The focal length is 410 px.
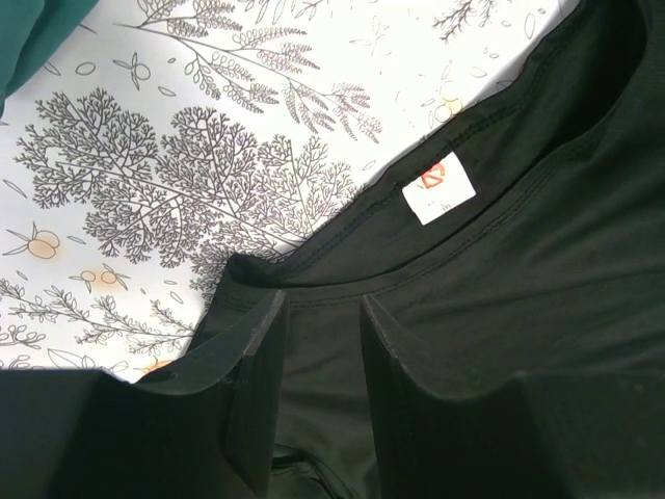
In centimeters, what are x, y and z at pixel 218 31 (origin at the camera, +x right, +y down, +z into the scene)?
(-4.0, -8.4, 15.4)

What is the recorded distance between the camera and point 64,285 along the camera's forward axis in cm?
19.3

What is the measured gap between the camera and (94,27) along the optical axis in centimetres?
14.6

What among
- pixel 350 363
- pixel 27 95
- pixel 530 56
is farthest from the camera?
pixel 350 363

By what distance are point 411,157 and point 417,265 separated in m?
0.06

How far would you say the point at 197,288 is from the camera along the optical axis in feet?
0.68

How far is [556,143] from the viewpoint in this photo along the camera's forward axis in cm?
20.2

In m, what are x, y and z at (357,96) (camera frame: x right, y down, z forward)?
(0.014, -0.068, 0.175)

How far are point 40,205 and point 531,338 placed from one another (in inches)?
11.24

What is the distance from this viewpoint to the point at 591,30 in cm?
17.6

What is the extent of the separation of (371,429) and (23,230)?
236 mm

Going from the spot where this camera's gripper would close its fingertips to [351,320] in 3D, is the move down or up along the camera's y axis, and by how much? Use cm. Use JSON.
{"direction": "down", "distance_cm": 2.1}

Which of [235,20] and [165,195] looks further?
[165,195]

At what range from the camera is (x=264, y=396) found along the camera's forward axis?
111 millimetres

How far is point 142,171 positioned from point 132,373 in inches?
4.69

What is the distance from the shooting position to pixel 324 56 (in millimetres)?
165

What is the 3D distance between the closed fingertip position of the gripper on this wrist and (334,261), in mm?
65

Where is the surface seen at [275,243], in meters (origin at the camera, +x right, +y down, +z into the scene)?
(-0.024, -0.005, 0.203)

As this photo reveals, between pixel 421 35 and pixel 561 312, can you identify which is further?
pixel 561 312

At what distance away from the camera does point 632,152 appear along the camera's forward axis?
20.9 cm

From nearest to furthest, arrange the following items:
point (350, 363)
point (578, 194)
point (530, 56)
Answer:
point (530, 56) < point (578, 194) < point (350, 363)

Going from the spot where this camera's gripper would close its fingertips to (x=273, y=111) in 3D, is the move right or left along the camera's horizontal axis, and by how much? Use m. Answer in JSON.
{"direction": "left", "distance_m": 0.020}

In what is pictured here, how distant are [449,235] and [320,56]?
0.11 meters

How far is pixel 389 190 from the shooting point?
0.650 feet

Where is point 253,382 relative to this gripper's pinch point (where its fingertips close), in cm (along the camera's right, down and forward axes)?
(-1.5, 1.1, -5.7)

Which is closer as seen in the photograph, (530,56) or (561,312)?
(530,56)
